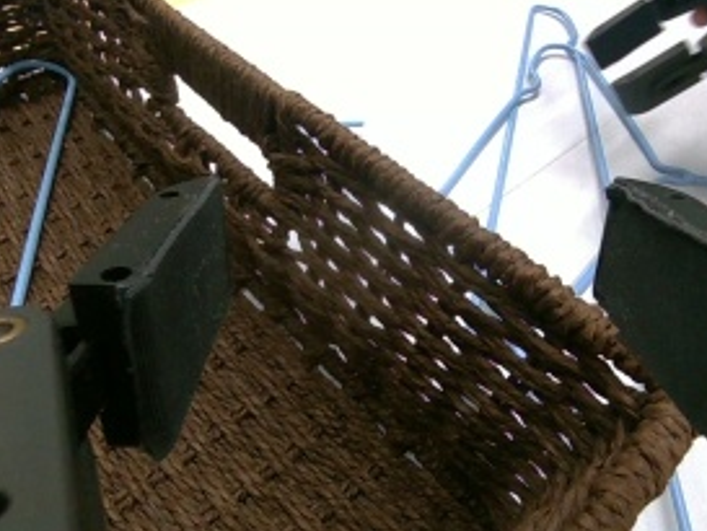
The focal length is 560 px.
The basket wall at x=371, y=174 is how far from the camera? Answer in inches. -> 7
Of the surface at x=343, y=402 and the surface at x=490, y=190, which has the smaller depth? -> surface at x=343, y=402
Work out how far the surface at x=695, y=521 is from the camera's viewpoint. Answer in inches. -> 9
Does the surface at x=470, y=444 appear closer to the camera than the surface at x=89, y=216 in this picture? -> yep
Is the camera closer to the surface at x=413, y=420 than to the surface at x=141, y=128? -> yep
What's the as-the-crow-flies distance from the surface at x=470, y=444 to the basket wall at x=371, y=174? Answer in inches. -> 4
How far is the surface at x=413, y=420 located from the surface at x=695, y=521? Answer in inches. -> 5
